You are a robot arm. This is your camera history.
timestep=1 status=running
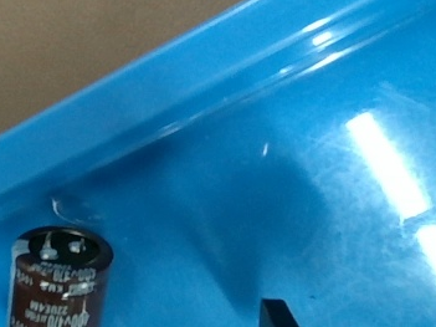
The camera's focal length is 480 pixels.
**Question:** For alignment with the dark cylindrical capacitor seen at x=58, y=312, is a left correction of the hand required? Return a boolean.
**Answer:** true

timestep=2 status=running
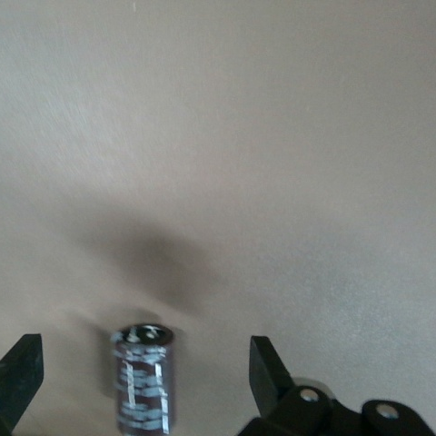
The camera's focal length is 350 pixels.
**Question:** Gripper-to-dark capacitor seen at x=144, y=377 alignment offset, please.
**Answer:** left: 0.1 centimeters and down: 0.8 centimeters

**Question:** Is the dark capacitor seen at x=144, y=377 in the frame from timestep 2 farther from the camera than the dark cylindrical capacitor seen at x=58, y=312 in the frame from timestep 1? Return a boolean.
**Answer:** true

